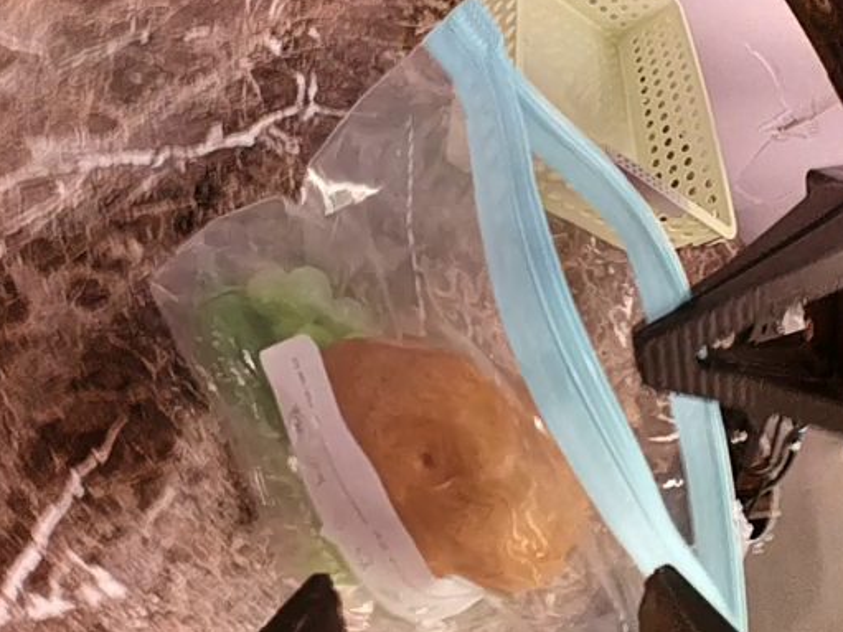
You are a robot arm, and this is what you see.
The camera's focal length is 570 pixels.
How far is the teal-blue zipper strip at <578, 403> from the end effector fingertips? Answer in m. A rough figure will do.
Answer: 0.05
